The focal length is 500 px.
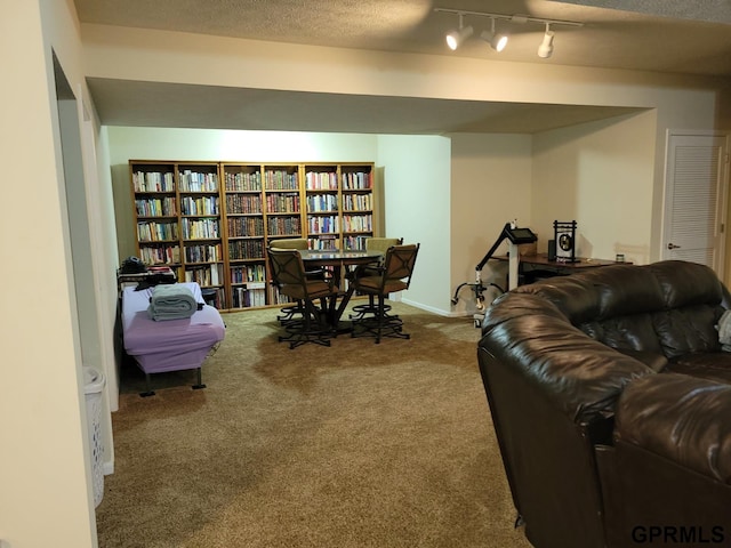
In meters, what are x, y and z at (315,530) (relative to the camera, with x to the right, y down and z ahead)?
(-0.19, 1.00, 1.97)

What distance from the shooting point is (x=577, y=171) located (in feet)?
17.4

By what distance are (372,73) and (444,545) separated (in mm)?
2924

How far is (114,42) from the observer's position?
2971 millimetres

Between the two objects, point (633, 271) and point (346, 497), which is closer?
point (346, 497)

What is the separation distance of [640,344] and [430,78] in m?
2.28

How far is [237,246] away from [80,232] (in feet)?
13.6

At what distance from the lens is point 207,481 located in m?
2.36

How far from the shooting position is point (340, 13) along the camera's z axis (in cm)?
283

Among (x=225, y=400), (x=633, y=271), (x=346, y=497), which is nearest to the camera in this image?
(x=346, y=497)

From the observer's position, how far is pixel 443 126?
5055 mm

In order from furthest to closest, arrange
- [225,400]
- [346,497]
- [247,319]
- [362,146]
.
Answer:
1. [362,146]
2. [247,319]
3. [225,400]
4. [346,497]

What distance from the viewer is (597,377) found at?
122 cm

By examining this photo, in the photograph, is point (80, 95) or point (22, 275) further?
point (80, 95)

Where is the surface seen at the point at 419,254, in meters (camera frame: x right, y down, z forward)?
(0.68, -0.25, 6.32)

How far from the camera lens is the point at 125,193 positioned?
5.98m

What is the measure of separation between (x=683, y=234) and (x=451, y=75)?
2798 millimetres

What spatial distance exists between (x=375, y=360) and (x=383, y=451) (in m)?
1.61

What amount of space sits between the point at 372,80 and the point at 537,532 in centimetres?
292

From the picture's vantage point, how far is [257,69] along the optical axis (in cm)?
324

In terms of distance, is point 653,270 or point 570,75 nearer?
point 653,270

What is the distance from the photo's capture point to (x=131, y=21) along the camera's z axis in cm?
290

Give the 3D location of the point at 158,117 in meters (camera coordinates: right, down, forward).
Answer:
(-1.74, -1.32, 4.22)
